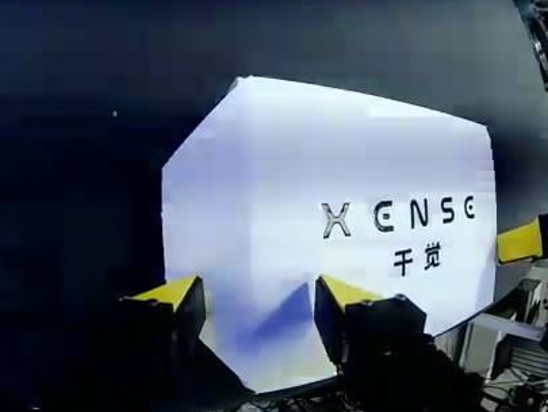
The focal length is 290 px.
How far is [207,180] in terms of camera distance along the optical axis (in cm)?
10.6

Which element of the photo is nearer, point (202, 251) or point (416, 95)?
point (202, 251)

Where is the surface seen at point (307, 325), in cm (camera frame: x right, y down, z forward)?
(1.5, 5.1, 11.4)

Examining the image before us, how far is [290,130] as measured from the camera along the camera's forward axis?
0.118 meters

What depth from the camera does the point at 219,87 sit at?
0.147m

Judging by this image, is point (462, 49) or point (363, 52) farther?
point (462, 49)

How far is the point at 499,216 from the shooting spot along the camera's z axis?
0.810ft

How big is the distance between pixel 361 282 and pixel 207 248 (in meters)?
0.070

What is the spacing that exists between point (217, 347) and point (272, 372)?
0.089 feet

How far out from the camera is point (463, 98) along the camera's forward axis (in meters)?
0.225

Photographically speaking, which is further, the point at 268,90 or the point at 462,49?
the point at 462,49

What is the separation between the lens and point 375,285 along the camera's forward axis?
5.00 inches

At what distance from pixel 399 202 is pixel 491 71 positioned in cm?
30.1

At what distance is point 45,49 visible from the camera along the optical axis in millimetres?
110

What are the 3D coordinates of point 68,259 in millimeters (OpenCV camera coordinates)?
(-106, 31, 120)

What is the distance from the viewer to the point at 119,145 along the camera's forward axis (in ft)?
0.426

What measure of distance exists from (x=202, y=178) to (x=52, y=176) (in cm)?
8.9
